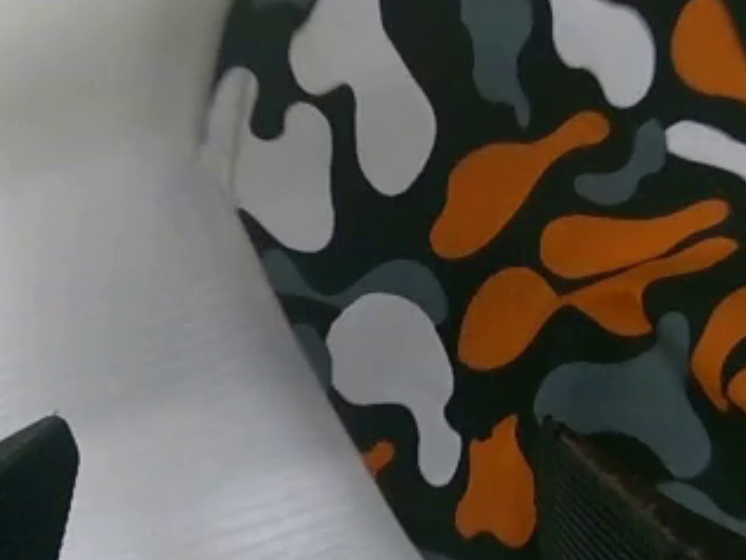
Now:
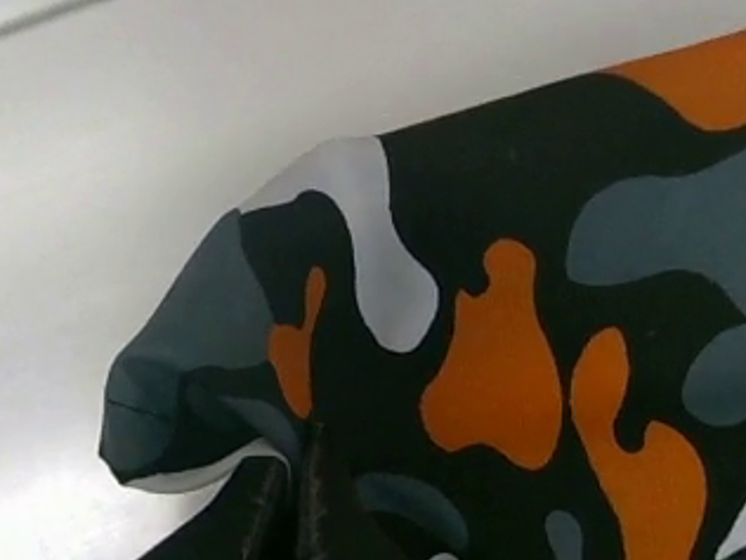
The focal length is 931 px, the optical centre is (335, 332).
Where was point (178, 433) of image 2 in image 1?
moved
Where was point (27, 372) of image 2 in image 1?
out of view
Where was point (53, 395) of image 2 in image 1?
out of view
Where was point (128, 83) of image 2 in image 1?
out of view
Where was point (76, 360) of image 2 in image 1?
out of view
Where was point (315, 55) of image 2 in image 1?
out of view
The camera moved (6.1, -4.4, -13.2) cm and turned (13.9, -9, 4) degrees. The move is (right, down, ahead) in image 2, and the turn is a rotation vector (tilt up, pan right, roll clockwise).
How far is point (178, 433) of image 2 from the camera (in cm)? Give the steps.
Match in image 1: it moved, so can't triangulate
Depth ~ 14.0 cm
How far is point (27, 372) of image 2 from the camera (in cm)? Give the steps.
Match in image 1: out of view, so can't triangulate
Depth ~ 36.7 cm
